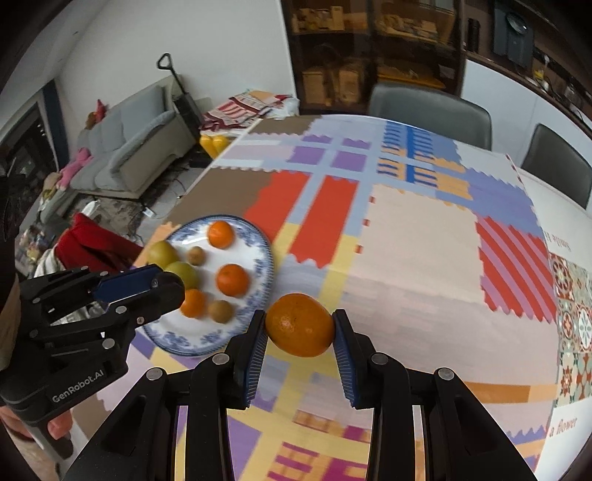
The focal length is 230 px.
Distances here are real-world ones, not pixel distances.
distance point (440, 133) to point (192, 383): 687mm
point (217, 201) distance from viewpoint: 389mm
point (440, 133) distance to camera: 465mm
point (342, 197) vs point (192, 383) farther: point (342, 197)
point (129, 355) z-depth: 244mm
